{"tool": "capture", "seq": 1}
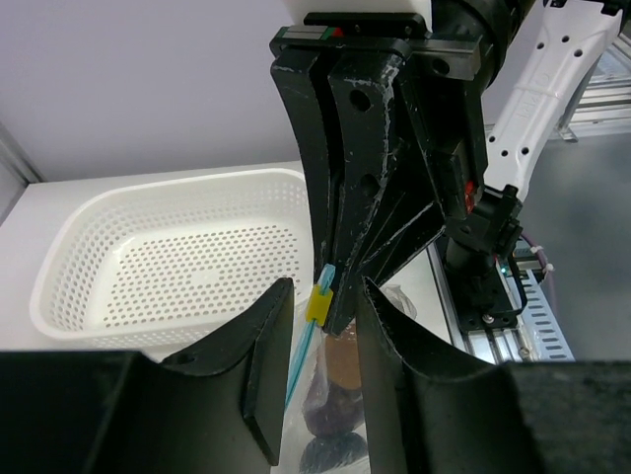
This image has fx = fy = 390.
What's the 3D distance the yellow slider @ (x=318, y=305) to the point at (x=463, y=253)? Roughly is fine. 14 in
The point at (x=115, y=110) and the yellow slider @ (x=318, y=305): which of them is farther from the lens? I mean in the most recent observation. the point at (x=115, y=110)
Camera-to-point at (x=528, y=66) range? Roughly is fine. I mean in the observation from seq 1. 15 in
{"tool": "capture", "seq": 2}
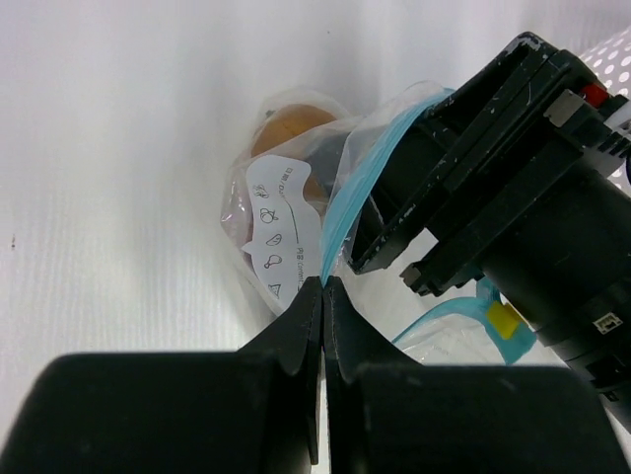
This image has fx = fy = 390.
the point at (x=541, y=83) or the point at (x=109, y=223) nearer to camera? the point at (x=541, y=83)
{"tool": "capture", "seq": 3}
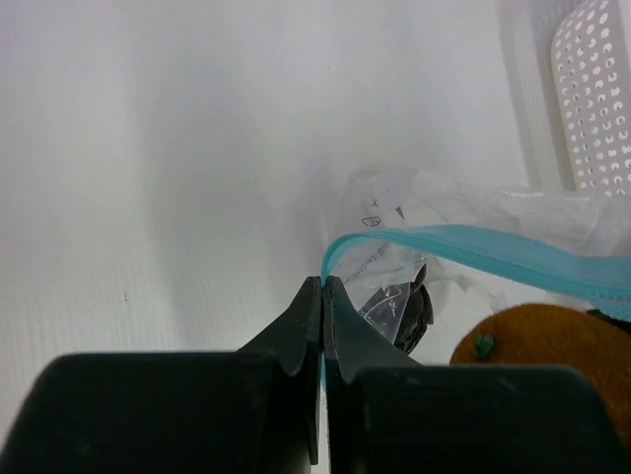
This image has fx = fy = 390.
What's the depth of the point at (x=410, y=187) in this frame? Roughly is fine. 12 in
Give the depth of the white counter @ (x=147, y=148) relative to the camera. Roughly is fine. 10 in
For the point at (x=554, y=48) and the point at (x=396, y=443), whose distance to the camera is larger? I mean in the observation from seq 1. the point at (x=554, y=48)
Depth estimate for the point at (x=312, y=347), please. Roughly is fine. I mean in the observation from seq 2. 3 in
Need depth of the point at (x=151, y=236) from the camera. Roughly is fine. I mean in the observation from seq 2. 9 in
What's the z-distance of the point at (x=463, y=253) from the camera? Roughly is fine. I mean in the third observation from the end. 18 in
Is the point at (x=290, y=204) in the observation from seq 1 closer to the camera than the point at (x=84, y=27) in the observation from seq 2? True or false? false
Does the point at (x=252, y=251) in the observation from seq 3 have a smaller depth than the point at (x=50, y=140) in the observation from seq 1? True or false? true
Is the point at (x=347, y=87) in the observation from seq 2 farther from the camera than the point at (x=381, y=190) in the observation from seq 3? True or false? false
